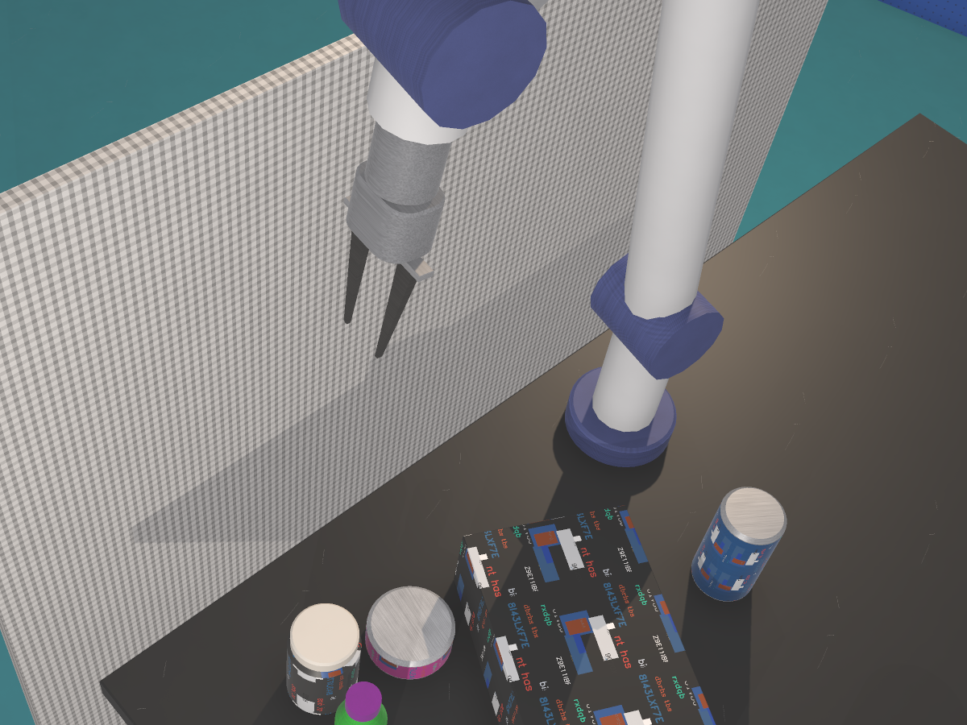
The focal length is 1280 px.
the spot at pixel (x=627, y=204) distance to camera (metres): 1.9
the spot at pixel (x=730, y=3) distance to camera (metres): 0.9
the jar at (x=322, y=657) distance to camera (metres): 1.1
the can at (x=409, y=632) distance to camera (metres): 1.2
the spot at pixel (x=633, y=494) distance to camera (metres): 1.4
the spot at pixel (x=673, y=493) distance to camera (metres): 1.4
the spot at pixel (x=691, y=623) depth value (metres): 1.3
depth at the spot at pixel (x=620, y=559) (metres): 1.2
